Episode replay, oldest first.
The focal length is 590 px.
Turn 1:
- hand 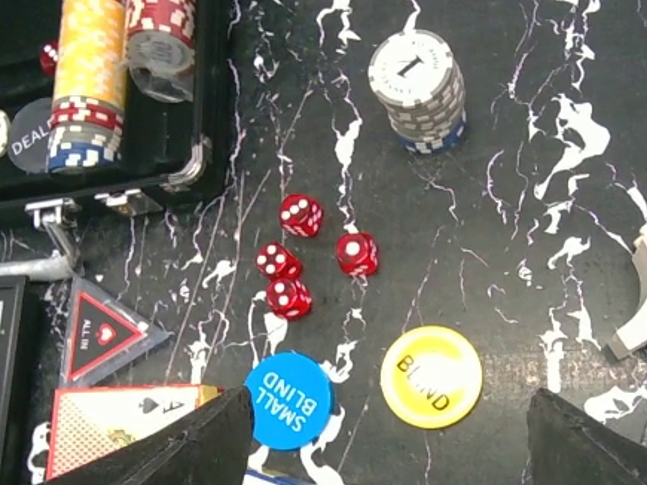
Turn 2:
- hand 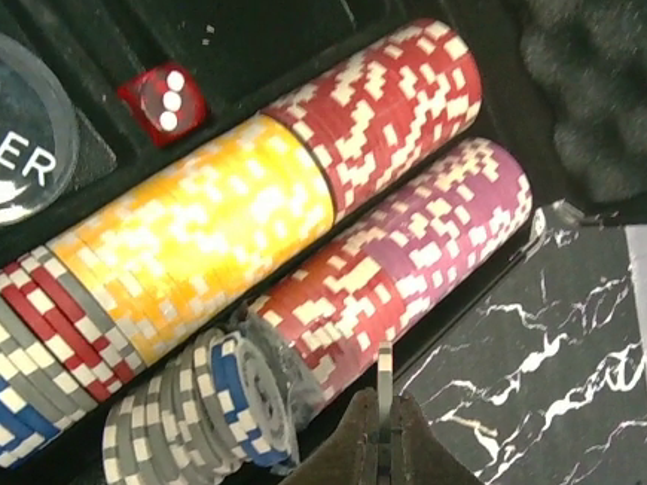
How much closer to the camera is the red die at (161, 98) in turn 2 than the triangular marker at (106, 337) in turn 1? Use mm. 174 mm
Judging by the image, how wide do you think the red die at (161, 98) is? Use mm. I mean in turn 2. ~19 mm
